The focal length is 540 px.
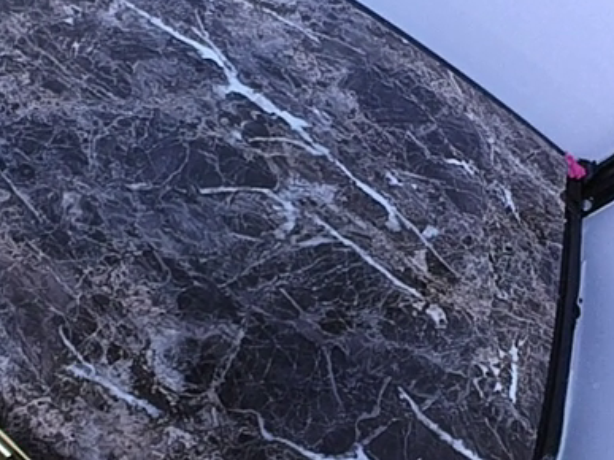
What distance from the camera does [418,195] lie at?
14.12 inches

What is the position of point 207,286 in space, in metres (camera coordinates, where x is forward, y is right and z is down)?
(0.270, -0.050, 0.028)

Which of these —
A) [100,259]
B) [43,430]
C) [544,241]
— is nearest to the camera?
[43,430]

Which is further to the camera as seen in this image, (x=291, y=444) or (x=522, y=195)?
(x=522, y=195)

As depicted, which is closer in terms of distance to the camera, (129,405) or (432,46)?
(129,405)

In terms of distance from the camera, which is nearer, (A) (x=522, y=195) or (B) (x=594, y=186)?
(A) (x=522, y=195)

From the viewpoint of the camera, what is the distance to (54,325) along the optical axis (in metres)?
0.23

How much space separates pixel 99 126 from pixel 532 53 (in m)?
0.36

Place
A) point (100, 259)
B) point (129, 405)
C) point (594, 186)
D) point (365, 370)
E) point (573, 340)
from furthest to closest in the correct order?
point (594, 186) → point (573, 340) → point (365, 370) → point (100, 259) → point (129, 405)

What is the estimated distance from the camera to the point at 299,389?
0.883ft

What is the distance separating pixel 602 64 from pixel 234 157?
331 mm

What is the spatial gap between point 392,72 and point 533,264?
18.0 centimetres

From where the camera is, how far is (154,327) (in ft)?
0.82

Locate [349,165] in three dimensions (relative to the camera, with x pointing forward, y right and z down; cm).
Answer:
(34.4, 2.7, -4.1)

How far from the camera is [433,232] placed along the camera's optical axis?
352 mm

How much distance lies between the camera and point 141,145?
287 millimetres

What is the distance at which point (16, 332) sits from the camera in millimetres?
220

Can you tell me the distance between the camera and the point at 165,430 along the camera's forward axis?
0.23 metres

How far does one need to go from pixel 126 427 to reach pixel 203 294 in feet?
0.25

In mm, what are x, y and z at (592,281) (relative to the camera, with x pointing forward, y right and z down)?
(458, 266, 48)

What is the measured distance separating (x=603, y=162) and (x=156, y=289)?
443mm

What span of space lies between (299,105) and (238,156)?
6.3 cm

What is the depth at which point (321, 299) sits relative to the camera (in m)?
0.30
